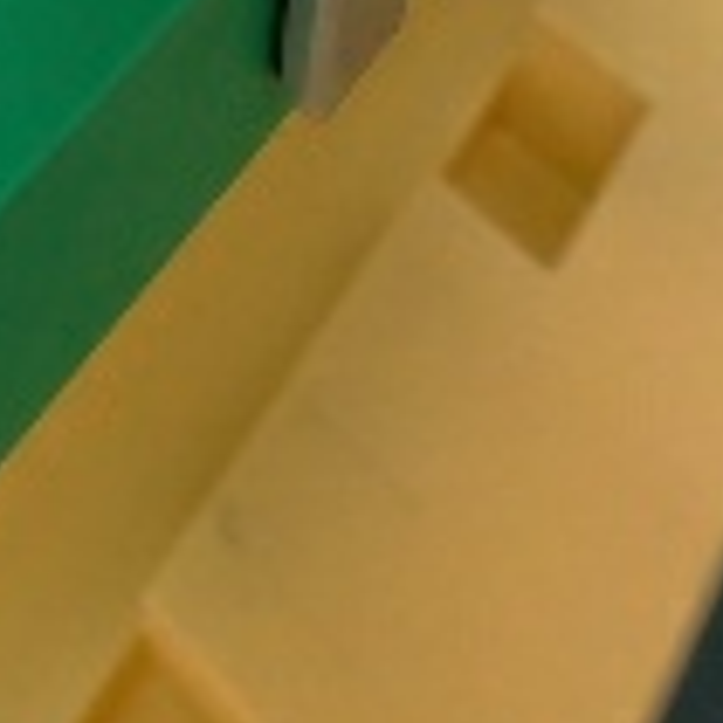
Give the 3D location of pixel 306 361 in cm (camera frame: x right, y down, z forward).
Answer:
(-0.9, 0.0, 16.4)

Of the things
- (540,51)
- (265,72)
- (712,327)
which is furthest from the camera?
(540,51)

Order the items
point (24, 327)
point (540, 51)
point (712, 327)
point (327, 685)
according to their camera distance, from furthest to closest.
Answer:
point (540, 51) > point (712, 327) > point (327, 685) > point (24, 327)

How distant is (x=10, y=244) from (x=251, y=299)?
0.265 feet

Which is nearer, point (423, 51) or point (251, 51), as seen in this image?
point (251, 51)

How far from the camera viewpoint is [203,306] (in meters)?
0.175

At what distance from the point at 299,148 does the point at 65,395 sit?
0.053 m

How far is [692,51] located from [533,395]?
60 millimetres

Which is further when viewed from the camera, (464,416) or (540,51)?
(540,51)

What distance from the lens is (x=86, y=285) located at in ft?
0.375

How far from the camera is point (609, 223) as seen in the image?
0.180 m

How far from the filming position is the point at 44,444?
0.536 ft

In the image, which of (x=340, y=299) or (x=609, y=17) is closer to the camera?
(x=340, y=299)

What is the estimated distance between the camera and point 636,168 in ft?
0.605

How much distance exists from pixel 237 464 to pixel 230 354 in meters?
0.020

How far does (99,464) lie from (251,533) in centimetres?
2.7

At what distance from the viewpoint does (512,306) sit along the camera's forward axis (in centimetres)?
17.3

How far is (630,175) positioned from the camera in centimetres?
18.4

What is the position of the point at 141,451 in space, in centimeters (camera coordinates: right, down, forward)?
(-3.4, 1.1, 16.6)

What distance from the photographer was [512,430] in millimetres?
166

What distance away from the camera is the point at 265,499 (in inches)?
6.15

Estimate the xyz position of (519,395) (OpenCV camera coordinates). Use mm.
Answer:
(23, 3, 168)

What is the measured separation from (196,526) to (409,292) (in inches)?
1.71
